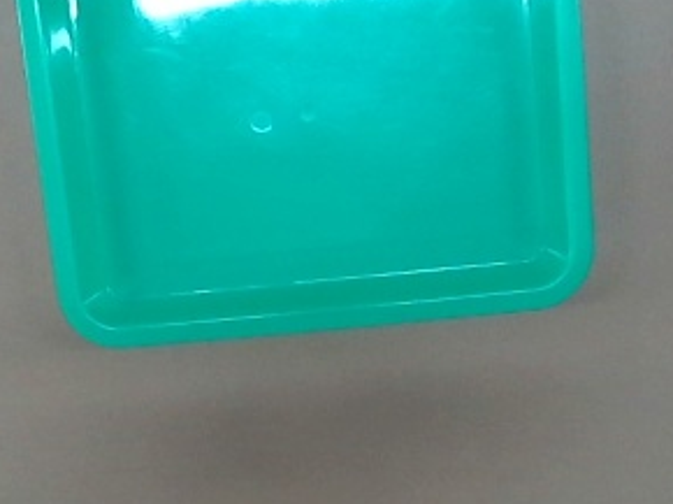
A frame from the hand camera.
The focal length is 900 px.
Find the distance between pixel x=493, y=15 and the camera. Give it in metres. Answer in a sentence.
Measured from the camera, pixel x=493, y=15 is 0.558 m away.
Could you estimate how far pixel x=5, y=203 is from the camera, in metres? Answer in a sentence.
The distance between the lens and pixel x=5, y=203 is 0.574 m.
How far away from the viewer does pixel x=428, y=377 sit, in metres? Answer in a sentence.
From the viewpoint of this photo, pixel x=428, y=377 is 0.597 m away.
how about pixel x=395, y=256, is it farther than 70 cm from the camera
no
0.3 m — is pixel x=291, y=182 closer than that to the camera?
no
